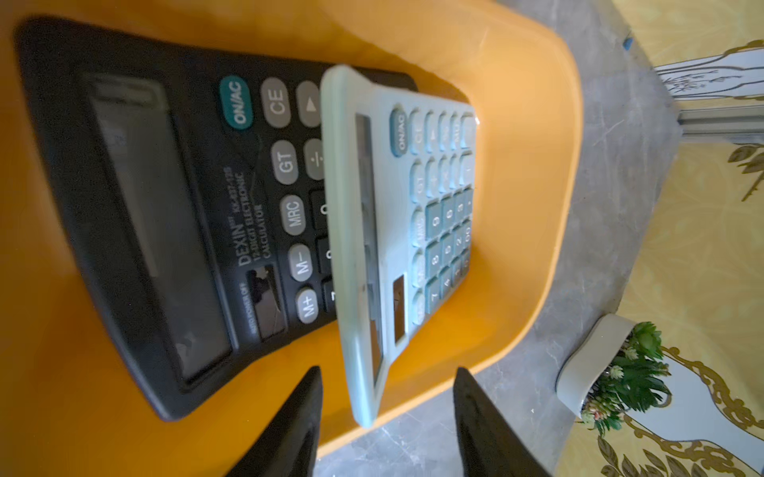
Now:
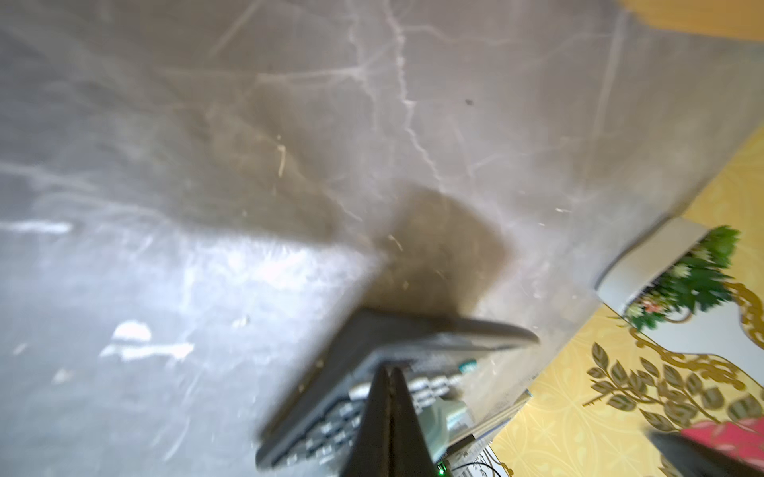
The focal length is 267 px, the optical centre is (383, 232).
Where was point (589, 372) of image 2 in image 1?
[603, 472]
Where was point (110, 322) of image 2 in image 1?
out of view
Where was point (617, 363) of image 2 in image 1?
[625, 458]
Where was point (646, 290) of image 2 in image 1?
[590, 396]
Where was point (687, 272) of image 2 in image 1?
[621, 373]
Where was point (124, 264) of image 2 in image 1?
out of view
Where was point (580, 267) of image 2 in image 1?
[518, 390]
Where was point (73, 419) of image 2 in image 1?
out of view
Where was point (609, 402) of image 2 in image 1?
out of view
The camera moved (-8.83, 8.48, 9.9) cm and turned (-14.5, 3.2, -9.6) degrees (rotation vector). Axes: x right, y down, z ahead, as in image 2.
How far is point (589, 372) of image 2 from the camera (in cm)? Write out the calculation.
Match in image 1: (603, 472)
Lens distortion: small, but non-square pixels can throw off triangulation
Depth ~ 52.9 cm
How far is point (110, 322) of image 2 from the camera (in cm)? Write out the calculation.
Match in image 1: out of view, so can't triangulate
Depth ~ 8.0 cm
